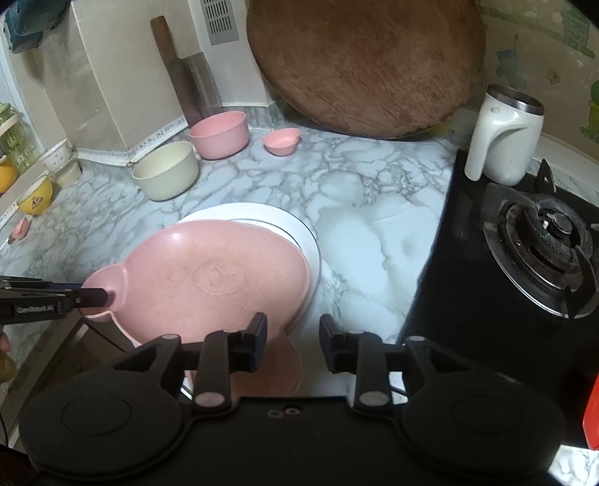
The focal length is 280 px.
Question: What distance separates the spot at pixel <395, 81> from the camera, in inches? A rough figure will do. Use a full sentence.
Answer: The camera sees the spot at pixel <395, 81> at a depth of 14 inches.

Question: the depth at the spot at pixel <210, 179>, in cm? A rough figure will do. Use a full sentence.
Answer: Along the camera's viewing axis, the spot at pixel <210, 179> is 44 centimetres out.

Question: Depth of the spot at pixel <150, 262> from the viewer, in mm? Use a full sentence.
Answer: The spot at pixel <150, 262> sits 262 millimetres from the camera.

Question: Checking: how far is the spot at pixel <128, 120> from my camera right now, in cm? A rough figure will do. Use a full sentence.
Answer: The range from the camera to the spot at pixel <128, 120> is 40 centimetres.

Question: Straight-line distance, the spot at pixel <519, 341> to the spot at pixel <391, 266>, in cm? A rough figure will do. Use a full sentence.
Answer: Measured point to point, the spot at pixel <519, 341> and the spot at pixel <391, 266> are 15 centimetres apart.

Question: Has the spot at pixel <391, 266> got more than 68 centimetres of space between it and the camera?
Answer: Nope.

